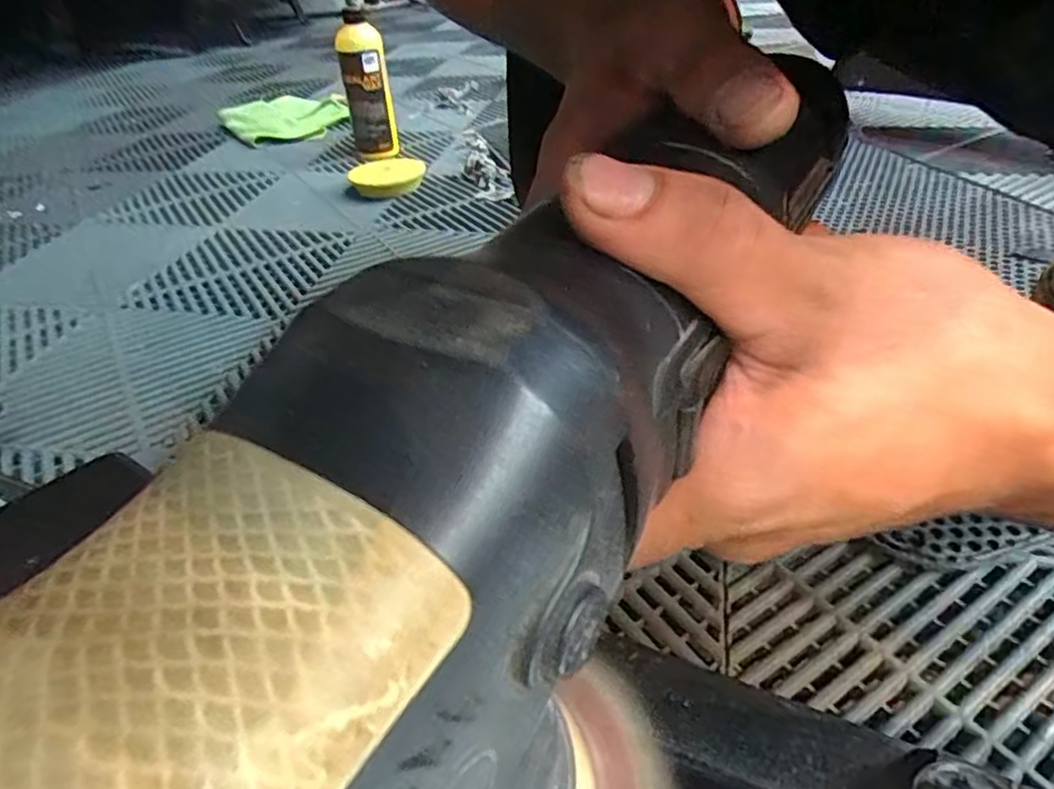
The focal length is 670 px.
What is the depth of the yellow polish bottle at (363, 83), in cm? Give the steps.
Endpoints: (351, 9), (382, 158)
Actual span ≈ 21.6 cm
Span in pixels = √((382 − 351)² + (158 − 9)²) = 152 px
Depth = focal length × actual span / span in pixels = 670 × 21.6 / 152 = 95.2 cm
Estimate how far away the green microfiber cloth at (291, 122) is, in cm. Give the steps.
Endpoints: (223, 127), (349, 110)
Actual span ≈ 21.9 cm
Span in pixels = √((349 − 223)² + (127 − 110)²) = 127 px
Depth = focal length × actual span / span in pixels = 670 × 21.9 / 127 = 115.5 cm
